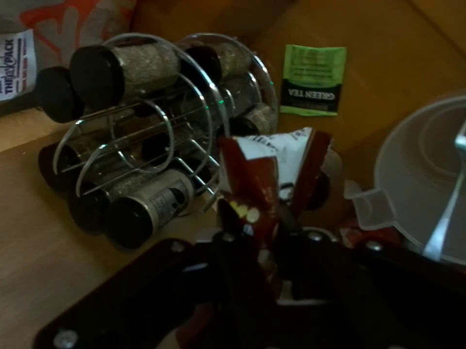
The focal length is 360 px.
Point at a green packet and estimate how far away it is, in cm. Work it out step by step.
Position in the image: (314, 64)
Opposite edges: (309, 116), (316, 48)
Apparent span = √((316 - 309)² + (116 - 48)²) = 68 px
Actual span ≈ 7.5 cm
Depth = focal length · actual span / apparent span = 360 · 7.5 / 68 = 39.7 cm
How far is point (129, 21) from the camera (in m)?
0.483
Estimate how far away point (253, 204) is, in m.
0.141
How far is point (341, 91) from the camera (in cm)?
39.1
